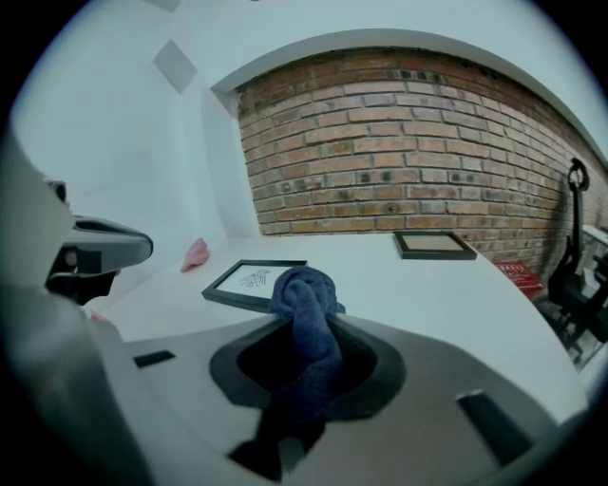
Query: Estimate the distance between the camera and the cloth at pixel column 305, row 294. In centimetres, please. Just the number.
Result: 10.1
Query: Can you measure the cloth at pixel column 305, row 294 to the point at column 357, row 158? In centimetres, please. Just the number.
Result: 54.0
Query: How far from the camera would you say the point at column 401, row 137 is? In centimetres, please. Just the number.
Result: 39.2
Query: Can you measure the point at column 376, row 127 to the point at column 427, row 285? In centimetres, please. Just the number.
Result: 53.9
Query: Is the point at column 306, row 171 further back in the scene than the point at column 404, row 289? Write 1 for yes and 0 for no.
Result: 1
